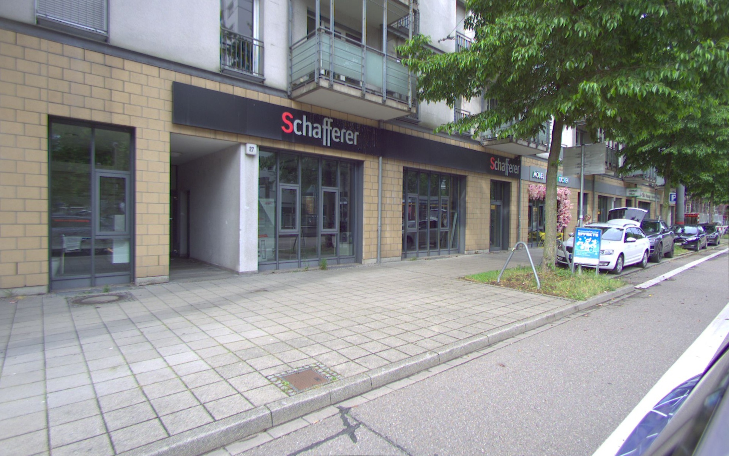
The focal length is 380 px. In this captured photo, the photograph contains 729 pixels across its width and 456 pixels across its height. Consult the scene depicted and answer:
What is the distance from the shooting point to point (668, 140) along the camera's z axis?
18198 mm

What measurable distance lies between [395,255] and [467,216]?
13.7 feet

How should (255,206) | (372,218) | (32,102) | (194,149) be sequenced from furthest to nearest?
(372,218), (255,206), (194,149), (32,102)

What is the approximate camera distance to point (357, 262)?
1134 centimetres

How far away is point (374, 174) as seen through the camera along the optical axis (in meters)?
11.3

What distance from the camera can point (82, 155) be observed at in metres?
10.9

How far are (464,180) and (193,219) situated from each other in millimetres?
9806

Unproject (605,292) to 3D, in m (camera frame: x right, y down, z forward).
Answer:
(5.12, 1.38, 7.85)

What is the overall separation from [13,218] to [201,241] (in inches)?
192

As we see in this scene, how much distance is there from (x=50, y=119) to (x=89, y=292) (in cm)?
303

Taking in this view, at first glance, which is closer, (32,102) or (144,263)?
(32,102)

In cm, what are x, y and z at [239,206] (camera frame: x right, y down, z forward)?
(-281, -40, 878)

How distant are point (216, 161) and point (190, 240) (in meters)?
3.06

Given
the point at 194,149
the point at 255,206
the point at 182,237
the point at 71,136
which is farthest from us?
the point at 182,237

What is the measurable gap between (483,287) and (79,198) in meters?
8.03

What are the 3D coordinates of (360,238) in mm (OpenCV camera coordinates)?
(35, 424, 11349)

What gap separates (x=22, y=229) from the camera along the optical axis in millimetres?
6244

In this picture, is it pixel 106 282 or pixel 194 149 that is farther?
pixel 194 149

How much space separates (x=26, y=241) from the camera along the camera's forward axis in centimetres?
627

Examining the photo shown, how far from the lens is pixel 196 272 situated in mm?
8891

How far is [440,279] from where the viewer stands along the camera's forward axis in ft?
28.9

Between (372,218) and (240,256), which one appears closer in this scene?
(240,256)

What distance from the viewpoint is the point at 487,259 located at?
13.0 metres
